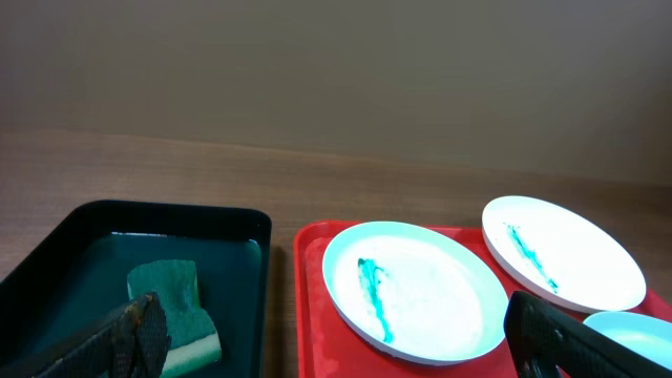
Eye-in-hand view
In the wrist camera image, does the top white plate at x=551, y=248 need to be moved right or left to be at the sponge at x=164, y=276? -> left
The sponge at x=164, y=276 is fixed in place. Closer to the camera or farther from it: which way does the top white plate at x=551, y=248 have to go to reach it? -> closer
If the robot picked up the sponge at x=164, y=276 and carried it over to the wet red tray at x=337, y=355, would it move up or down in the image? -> down
